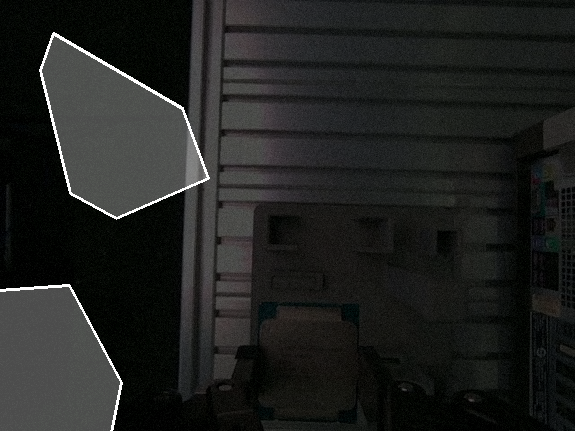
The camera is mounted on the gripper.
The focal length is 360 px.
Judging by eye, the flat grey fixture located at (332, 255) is 38.5 centimetres from the camera.
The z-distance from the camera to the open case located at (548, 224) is 35.0 centimetres.
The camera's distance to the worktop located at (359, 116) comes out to 39.8 centimetres.
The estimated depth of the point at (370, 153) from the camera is 39.6 centimetres.
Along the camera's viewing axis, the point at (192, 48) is 40.0 centimetres out.
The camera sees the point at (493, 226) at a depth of 39.3 centimetres.
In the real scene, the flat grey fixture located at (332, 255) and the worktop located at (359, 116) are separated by 15.8 centimetres, point to point.
